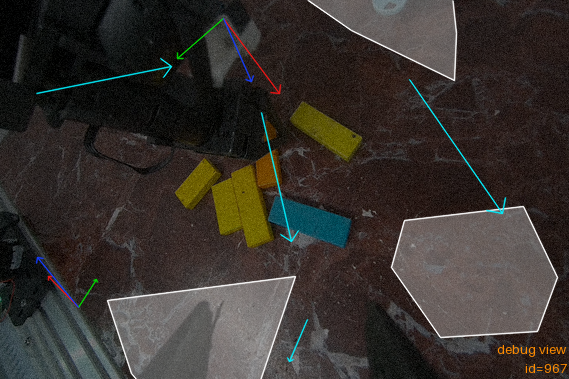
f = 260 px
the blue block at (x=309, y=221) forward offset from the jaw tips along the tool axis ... 6.5 inches.
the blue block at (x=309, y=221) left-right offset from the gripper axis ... Right: 0.9 inches.
